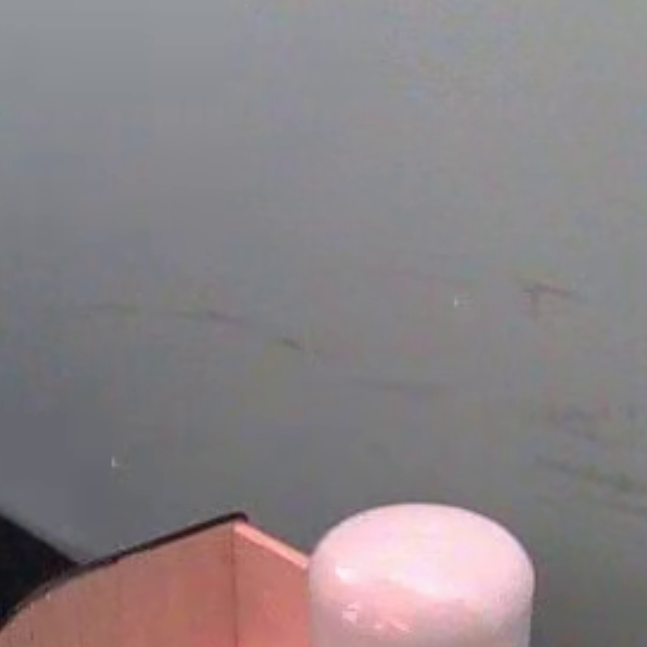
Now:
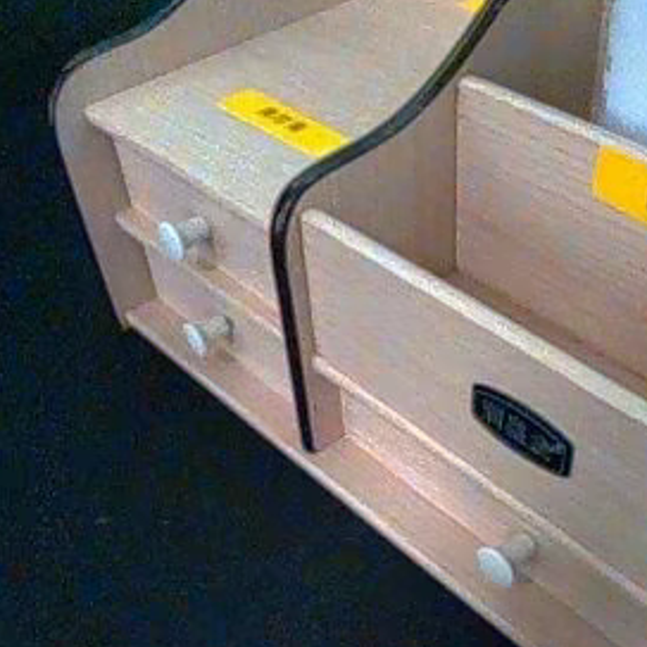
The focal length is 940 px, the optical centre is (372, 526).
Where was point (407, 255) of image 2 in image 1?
out of view
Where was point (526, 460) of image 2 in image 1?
out of view
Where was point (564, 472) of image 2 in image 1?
out of view
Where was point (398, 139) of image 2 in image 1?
out of view
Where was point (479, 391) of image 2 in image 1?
out of view
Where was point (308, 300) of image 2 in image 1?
out of view
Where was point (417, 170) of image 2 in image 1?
out of view
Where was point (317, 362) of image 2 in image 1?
out of view
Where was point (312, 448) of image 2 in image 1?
out of view
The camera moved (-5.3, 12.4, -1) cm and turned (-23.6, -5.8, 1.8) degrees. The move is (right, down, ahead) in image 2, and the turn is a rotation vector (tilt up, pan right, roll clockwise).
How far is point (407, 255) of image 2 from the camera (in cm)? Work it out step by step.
Same point in image 1: out of view, so can't triangulate
Depth ≈ 27.5 cm
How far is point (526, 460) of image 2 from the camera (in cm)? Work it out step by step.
Same point in image 1: out of view, so can't triangulate
Depth ≈ 21.9 cm
